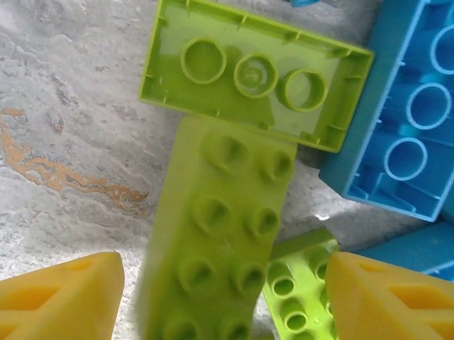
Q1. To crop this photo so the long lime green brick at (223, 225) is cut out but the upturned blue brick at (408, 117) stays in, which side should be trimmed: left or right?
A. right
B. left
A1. B

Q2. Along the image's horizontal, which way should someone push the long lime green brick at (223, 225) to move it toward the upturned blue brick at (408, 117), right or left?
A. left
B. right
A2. B

